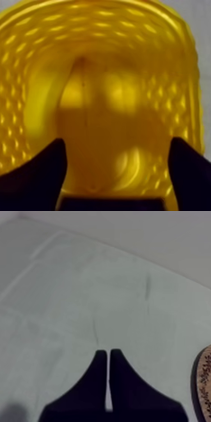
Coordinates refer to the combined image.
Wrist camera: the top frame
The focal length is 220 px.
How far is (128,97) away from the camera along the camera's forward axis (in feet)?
0.82

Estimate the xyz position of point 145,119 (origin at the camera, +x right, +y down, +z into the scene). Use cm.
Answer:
(4.5, 1.6, 24.5)

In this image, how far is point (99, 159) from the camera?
25.0 cm

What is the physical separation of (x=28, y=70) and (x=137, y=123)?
134 mm

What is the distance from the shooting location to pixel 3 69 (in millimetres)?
177

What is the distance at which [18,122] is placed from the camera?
0.657ft

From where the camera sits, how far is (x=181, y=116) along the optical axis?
0.19m

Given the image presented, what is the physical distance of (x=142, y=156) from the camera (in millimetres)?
249

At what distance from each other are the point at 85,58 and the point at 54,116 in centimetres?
7.5

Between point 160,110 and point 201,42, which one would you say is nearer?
point 160,110

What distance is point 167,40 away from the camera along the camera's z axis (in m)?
0.19

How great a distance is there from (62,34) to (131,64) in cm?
8.4

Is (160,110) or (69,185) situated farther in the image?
(69,185)

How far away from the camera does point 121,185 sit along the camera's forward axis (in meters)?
0.25

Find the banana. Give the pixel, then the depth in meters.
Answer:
(42, 105), 0.233 meters

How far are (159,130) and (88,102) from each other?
0.09 meters

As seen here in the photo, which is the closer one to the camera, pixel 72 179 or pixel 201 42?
pixel 72 179

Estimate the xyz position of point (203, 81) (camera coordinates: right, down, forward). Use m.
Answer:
(0.130, -0.032, 0.269)
